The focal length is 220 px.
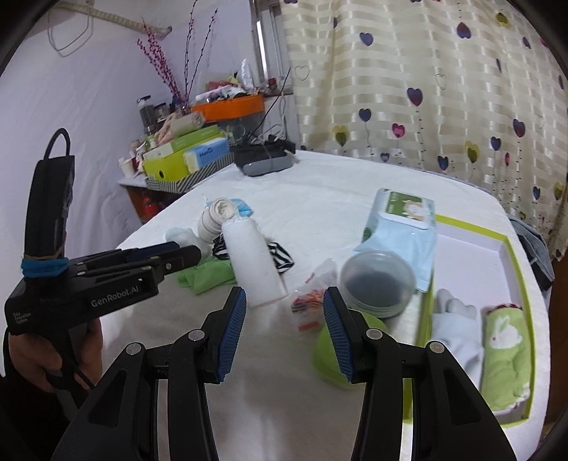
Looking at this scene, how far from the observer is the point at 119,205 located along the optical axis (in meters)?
0.94

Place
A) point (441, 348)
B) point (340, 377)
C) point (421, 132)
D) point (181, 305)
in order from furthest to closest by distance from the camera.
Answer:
point (421, 132)
point (181, 305)
point (340, 377)
point (441, 348)

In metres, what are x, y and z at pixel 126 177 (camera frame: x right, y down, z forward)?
(-0.792, -0.308, 0.877)

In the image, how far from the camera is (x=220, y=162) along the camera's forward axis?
25.08 inches

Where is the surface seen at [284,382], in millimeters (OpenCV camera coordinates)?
(2, 128, 163)

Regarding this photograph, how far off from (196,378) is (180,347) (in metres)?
0.02

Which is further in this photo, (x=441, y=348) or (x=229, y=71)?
(x=229, y=71)

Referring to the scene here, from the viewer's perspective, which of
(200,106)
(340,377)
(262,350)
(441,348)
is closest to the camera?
(441,348)

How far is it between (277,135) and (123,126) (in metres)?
0.82

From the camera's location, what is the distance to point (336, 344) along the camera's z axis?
0.287ft

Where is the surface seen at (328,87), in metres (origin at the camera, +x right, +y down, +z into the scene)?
(0.147, -0.482, 0.566)

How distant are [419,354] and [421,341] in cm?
12.4

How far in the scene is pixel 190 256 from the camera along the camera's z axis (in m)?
0.18

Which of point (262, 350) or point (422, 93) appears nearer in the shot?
point (262, 350)

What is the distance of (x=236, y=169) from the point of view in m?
0.58

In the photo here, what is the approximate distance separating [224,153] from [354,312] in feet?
2.17

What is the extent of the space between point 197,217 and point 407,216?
1.187 ft

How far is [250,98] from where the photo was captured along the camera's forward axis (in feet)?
2.34

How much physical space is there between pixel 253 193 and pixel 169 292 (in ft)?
0.89

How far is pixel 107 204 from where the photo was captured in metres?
0.87

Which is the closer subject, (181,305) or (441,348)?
(441,348)

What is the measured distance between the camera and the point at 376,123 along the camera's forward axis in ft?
1.92

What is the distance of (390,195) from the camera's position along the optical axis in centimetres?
26.3
